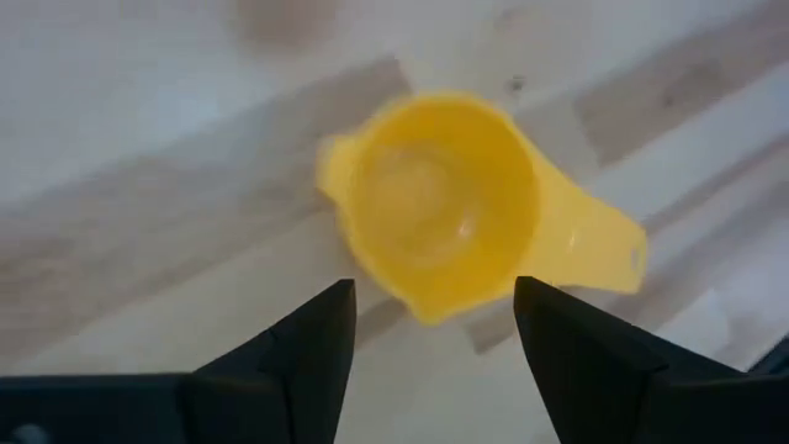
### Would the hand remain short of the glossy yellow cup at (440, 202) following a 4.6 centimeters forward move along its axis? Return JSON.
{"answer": true}

